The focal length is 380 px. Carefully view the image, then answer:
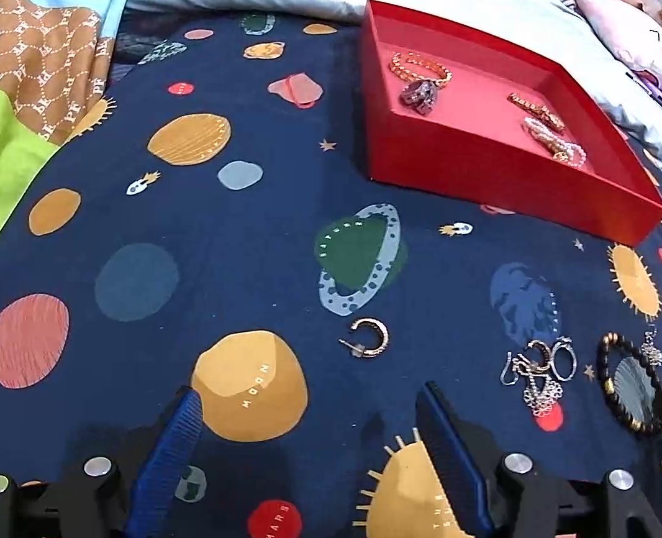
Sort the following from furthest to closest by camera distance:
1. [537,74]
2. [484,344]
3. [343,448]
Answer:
[537,74], [484,344], [343,448]

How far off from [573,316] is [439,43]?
0.310 m

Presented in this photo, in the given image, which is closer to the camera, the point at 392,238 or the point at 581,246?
the point at 392,238

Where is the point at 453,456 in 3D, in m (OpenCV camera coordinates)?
(0.032, 0.047, 0.084)

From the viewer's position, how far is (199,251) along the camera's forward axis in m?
0.175

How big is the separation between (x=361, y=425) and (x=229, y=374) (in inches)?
2.24

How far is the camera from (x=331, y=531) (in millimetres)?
118

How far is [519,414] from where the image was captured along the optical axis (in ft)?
0.519

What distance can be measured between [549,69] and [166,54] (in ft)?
1.355

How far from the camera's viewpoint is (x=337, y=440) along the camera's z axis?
0.139 m

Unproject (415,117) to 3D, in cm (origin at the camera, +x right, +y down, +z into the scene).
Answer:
(4.3, -7.7, 18.0)

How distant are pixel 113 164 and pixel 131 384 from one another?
138 millimetres

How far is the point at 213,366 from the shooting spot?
14.6cm

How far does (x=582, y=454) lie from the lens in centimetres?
15.0

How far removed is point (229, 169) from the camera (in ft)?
0.684

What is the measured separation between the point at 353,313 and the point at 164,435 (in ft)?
0.346

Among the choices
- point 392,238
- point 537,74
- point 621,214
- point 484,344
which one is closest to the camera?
point 484,344

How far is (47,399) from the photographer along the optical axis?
0.120 m

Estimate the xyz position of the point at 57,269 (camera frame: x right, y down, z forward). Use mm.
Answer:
(-135, -1, 154)

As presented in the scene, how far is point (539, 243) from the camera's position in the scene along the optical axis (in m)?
0.223

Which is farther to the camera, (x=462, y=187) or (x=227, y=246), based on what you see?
(x=462, y=187)

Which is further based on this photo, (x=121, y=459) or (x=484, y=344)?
(x=484, y=344)

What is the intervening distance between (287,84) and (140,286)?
197mm
